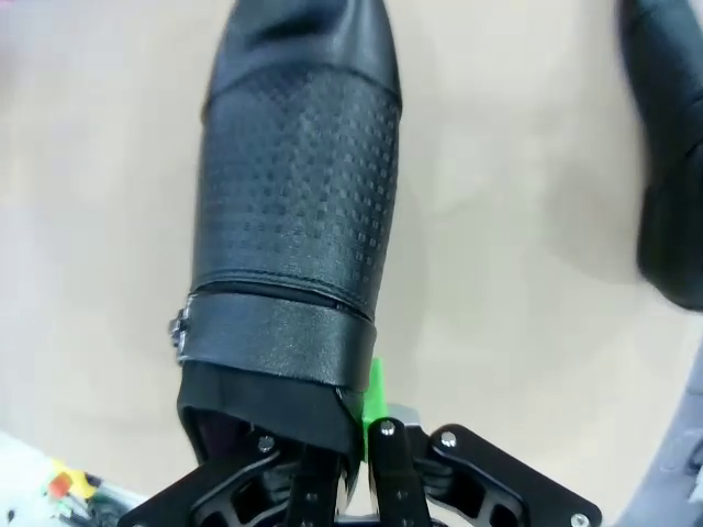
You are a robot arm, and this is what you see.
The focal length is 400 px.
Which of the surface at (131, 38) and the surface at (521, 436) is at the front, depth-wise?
The surface at (131, 38)
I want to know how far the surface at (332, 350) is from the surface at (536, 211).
20.3 cm
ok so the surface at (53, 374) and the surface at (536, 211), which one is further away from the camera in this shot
The surface at (53, 374)
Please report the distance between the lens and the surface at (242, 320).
11.8 cm
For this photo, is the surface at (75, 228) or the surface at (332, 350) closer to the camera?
The surface at (332, 350)
